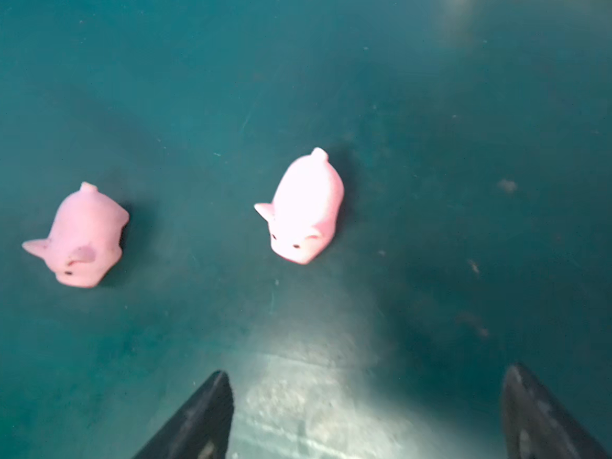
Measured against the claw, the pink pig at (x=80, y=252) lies left.
